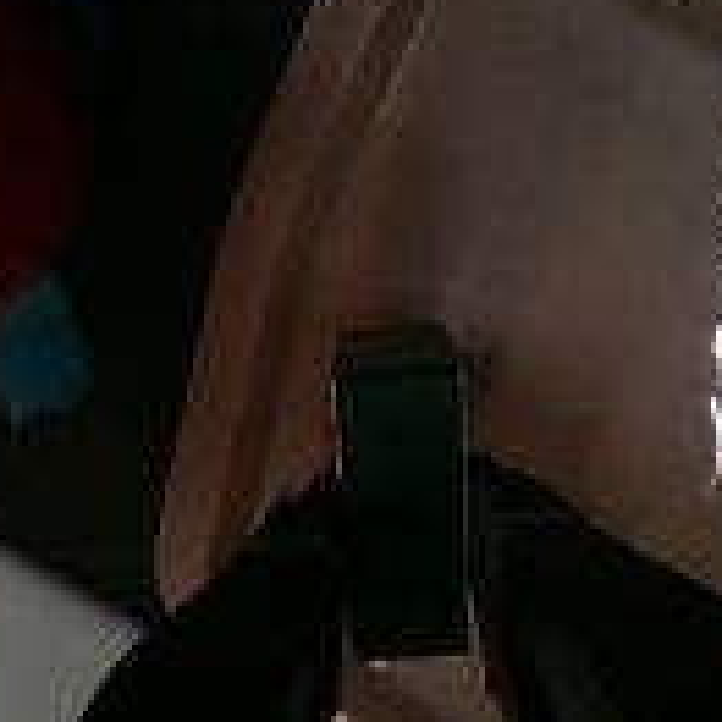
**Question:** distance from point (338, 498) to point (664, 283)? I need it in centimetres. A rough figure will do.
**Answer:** 8

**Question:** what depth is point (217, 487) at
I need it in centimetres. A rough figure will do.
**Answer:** 18

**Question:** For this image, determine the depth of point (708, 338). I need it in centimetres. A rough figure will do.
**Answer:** 17

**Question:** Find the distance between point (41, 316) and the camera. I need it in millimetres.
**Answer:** 196

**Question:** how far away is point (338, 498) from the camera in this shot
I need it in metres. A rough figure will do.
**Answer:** 0.13

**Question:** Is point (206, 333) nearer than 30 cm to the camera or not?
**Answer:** yep

